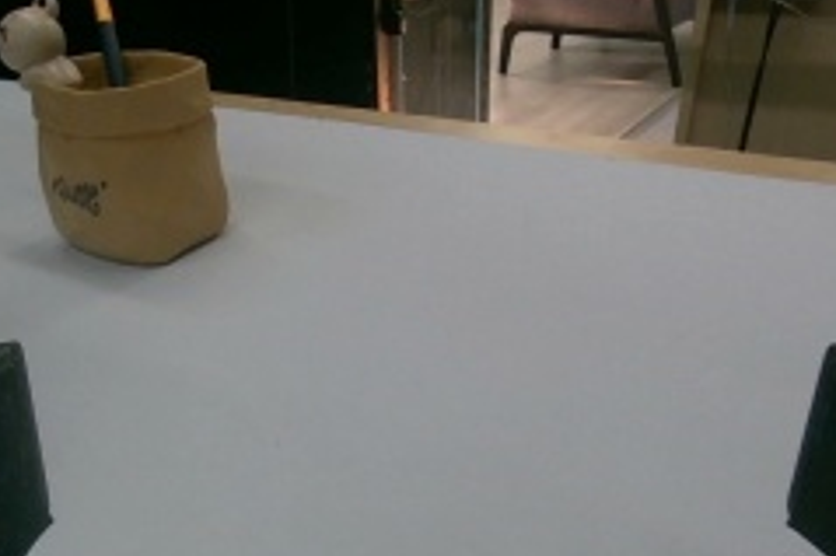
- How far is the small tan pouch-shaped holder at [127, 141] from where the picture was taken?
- 306 mm
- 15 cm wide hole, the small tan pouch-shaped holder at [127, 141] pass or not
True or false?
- True
